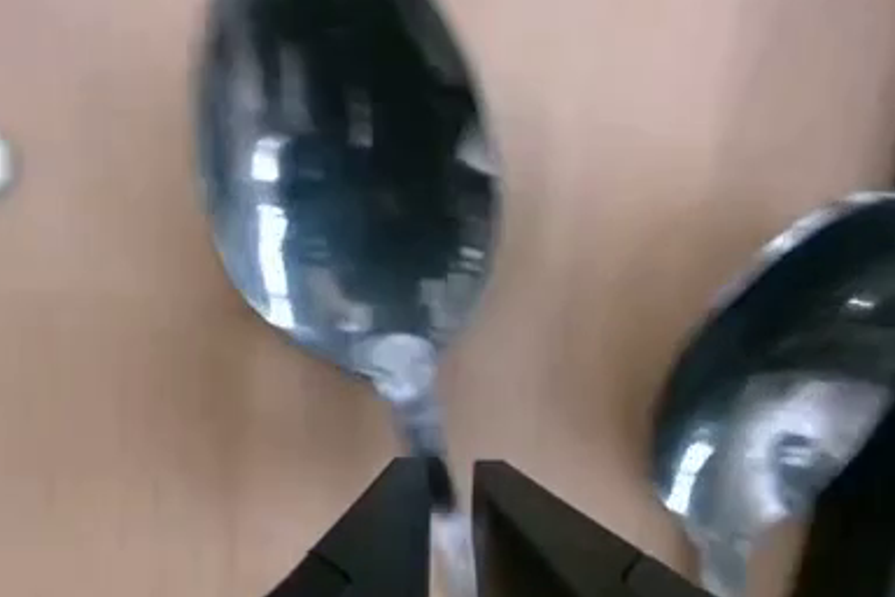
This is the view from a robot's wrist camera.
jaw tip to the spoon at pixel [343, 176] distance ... 5 centimeters
